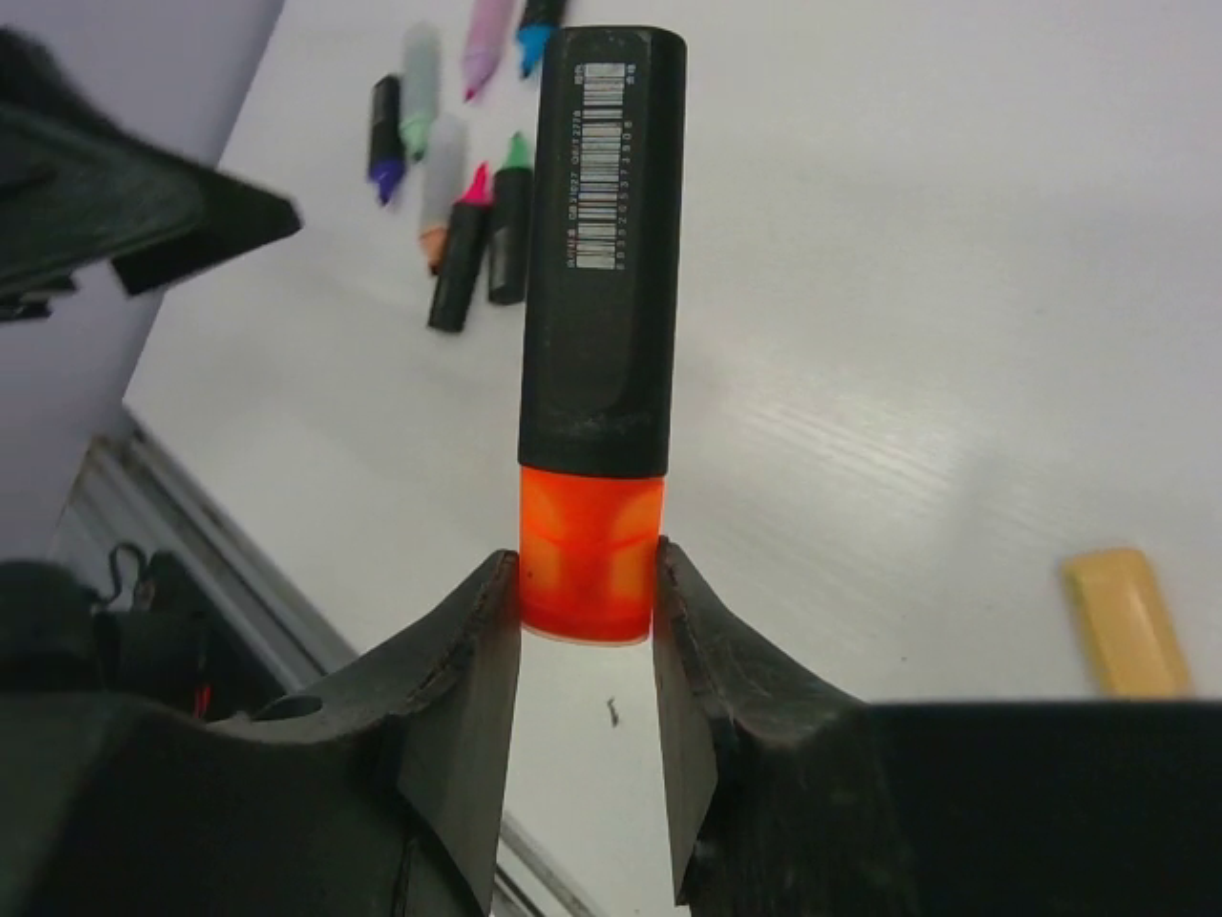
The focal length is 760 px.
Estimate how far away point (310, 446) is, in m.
0.49
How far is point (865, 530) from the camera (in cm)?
27.7
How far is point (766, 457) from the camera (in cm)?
30.4
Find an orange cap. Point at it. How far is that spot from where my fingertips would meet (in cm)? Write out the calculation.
Where the fingertips would meet: pixel (588, 561), depth ≈ 14.9 cm
Orange cap: pixel (592, 530), depth ≈ 13.1 cm
Ahead = object depth − fingertip depth = 13.1 − 14.9 = -1.8 cm
Right of the fingertips ≈ 0.1 cm
Down from the fingertips ≈ -0.8 cm
Total distance = √(ahead² + right² + down²) = √((-1.8)² + 0.1² + (-0.8)²) = 2.0 cm
